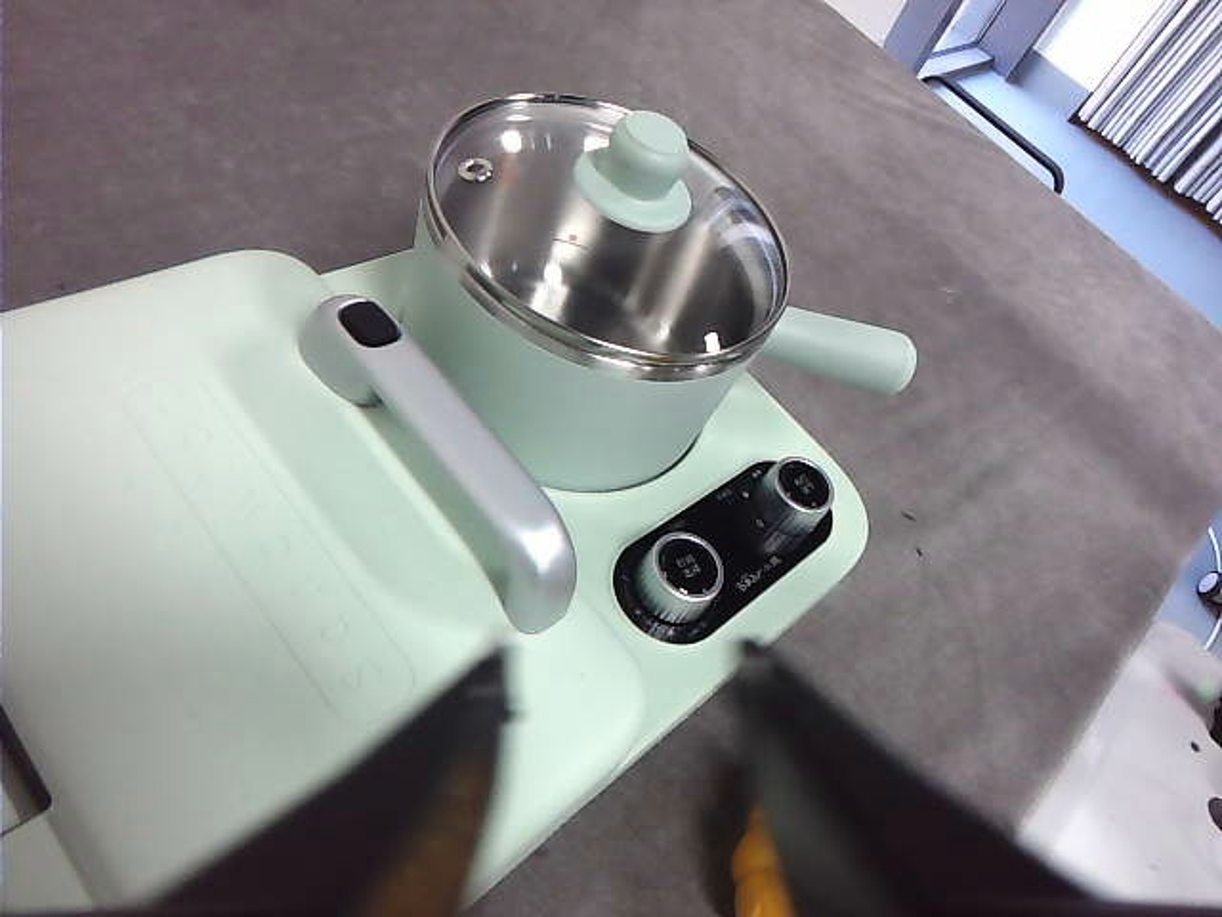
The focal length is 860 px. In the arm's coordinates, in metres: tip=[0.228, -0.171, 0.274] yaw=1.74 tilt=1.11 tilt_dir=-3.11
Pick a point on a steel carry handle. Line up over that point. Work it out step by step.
Steel carry handle: pixel (461, 449)
Where the gripper would land: below the picture
Error right in the picture ≈ -0.026 m
Error up in the picture ≈ 0.137 m
Picture right, in the arm's axes = (cos(yaw), sin(yaw)) = (cos(1.74), sin(1.74)) = (-0.168, 0.986)
Picture up, in the arm's axes = (-sin(yaw), cos(yaw)) = (-0.986, -0.168)
Move = error right × picture right + error up × picture up = -0.026 × (-0.168, 0.986) + 0.137 × (-0.986, -0.168) = (-0.131, -0.049) m
Target = tip + move = (0.228, -0.171) + (-0.131, -0.049) = (0.097, -0.220) m
Length of the move = √((-0.131)² + (-0.049)²) = 0.140 m
Lined up already (within 0.02 m)? 0.140 ≥ 0.02, so no
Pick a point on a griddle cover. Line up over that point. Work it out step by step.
Griddle cover: pixel (172, 575)
Where the gripper would land: below the picture
Error right in the picture ≈ -0.105 m
Error up in the picture ≈ 0.095 m
Picture right, in the arm's axes = (cos(yaw), sin(yaw)) = (cos(1.74), sin(1.74)) = (-0.168, 0.986)
Picture up, in the arm's axes = (-sin(yaw), cos(yaw)) = (-0.986, -0.168)
Move = error right × picture right + error up × picture up = -0.105 × (-0.168, 0.986) + 0.095 × (-0.986, -0.168) = (-0.076, -0.119) m
Target = tip + move = (0.228, -0.171) + (-0.076, -0.119) = (0.152, -0.290) m
Length of the move = √((-0.076)² + (-0.119)²) = 0.141 m
Lined up already (within 0.02 m)? 0.141 ≥ 0.02, so no
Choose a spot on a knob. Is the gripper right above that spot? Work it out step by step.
Knob: pixel (648, 157)
Where the gripper would land: below the picture
Error right in the picture ≈ 0.022 m
Error up in the picture ≈ 0.242 m
Picture right, in the arm's axes = (cos(yaw), sin(yaw)) = (cos(1.74), sin(1.74)) = (-0.168, 0.986)
Picture up, in the arm's axes = (-sin(yaw), cos(yaw)) = (-0.986, -0.168)
Move = error right × picture right + error up × picture up = 0.022 × (-0.168, 0.986) + 0.242 × (-0.986, -0.168) = (-0.242, -0.019) m
Target = tip + move = (0.228, -0.171) + (-0.242, -0.019) = (-0.014, -0.190) m
Length of the move = √((-0.242)² + (-0.019)²) = 0.243 m
Lined up (within 0.02 m)? 0.243 ≥ 0.02, so no
